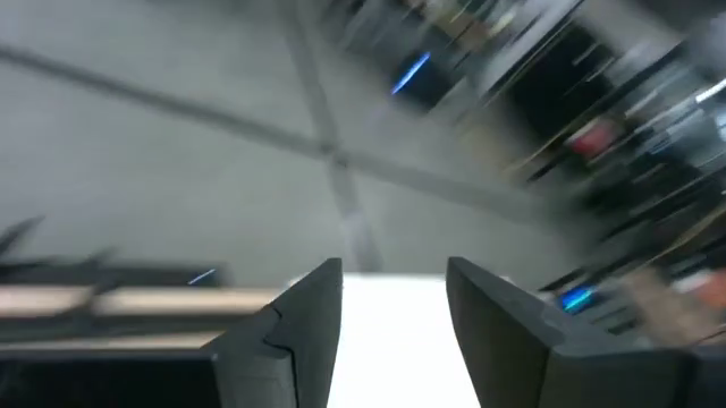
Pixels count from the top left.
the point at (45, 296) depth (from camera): 11.9 in
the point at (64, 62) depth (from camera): 57.6 in
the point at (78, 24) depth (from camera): 64.2 in
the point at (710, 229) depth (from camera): 111.7 in
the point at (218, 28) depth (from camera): 90.1 in
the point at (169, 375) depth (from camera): 1.4 in
